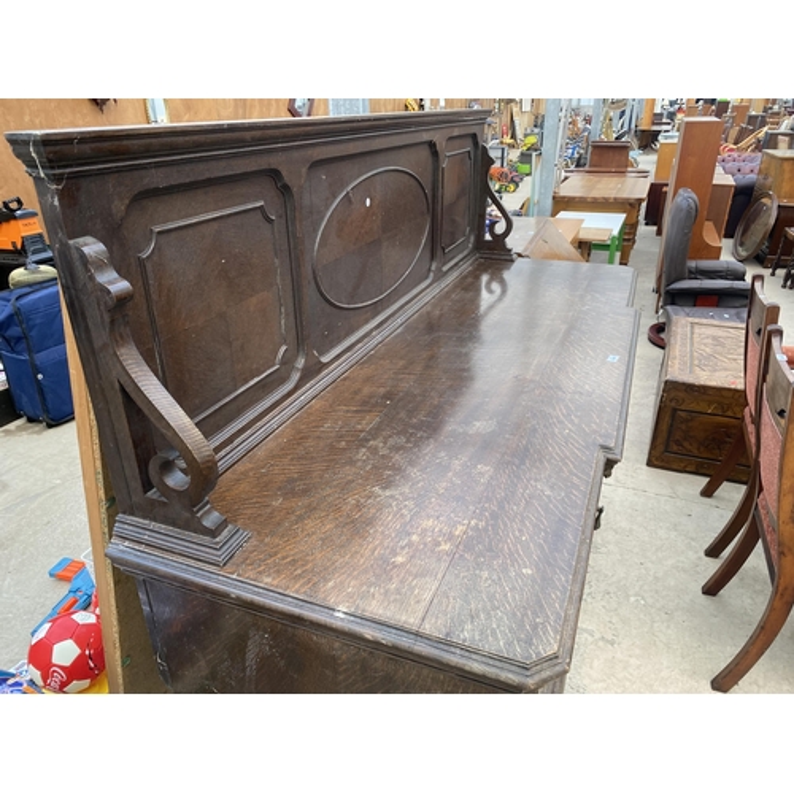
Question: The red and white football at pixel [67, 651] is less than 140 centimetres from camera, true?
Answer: No

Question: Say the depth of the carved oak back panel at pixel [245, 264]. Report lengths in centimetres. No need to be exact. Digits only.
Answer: 173

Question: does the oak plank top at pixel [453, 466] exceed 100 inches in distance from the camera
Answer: No

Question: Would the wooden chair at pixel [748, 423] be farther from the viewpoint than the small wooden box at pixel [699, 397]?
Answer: No

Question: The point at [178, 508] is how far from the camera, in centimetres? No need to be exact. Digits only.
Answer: 154

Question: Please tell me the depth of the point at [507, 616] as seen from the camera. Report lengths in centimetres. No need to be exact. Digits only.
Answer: 142

